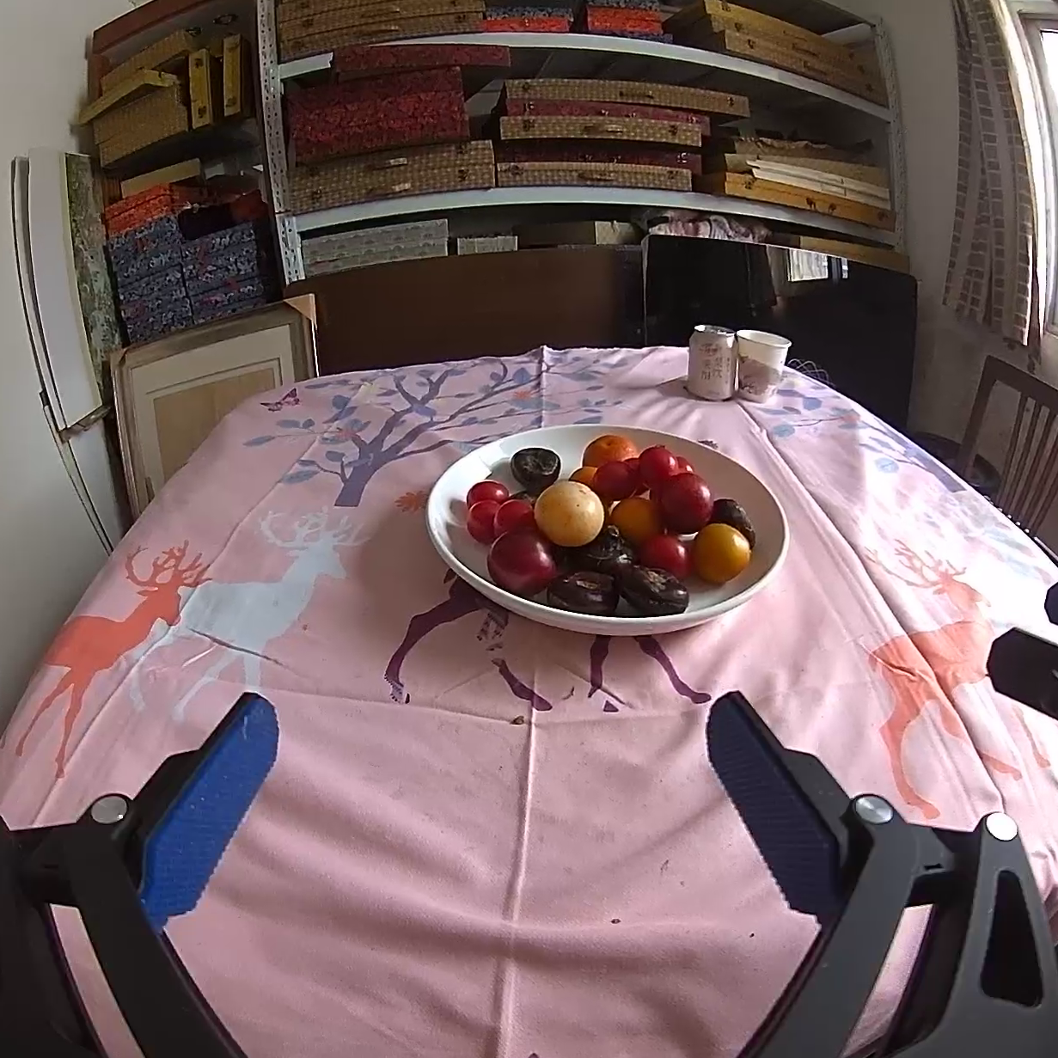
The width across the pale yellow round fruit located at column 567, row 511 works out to 4.0cm.
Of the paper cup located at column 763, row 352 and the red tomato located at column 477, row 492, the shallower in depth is the red tomato.
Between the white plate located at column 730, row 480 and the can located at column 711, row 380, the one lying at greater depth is the can.
